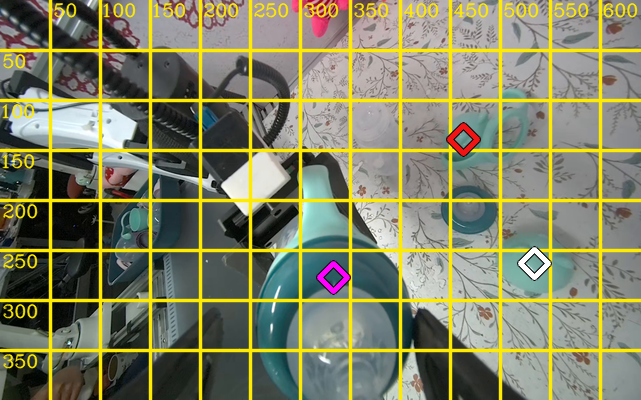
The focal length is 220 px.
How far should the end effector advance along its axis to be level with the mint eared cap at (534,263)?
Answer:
approximately 13.3 cm
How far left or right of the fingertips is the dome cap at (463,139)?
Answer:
20.7 cm right
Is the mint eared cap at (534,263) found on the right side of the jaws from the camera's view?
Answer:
yep
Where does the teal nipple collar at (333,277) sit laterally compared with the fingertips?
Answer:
0.5 cm right
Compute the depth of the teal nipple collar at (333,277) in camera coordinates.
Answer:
approximately 8.0 cm
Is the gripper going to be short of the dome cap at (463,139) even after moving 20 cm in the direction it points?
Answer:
yep
